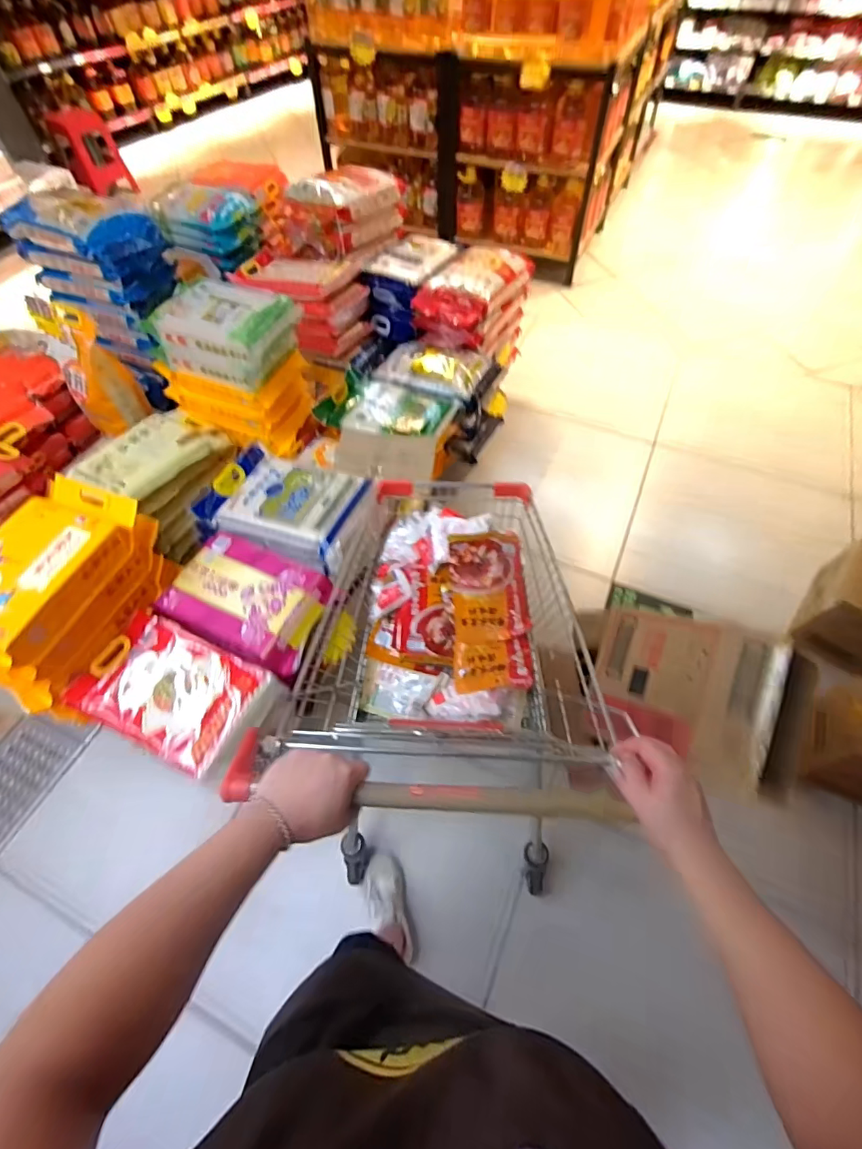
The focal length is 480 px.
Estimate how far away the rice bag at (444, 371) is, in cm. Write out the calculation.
Edges: (391, 353), (493, 381)
Real span ≈ 38.2 cm
Apparent span = √((493 − 391)² + (381 − 353)²) = 106 px
Distance = focal length × real span ÷ apparent span = 480 × 38.2 ÷ 106 = 173.0 cm
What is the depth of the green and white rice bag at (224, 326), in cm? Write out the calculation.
Edges: (150, 316), (292, 348)
Real span ≈ 40.8 cm
Apparent span = √((292 − 150)² + (348 − 316)²) = 146 px
Distance = focal length × real span ÷ apparent span = 480 × 40.8 ÷ 146 = 134.1 cm
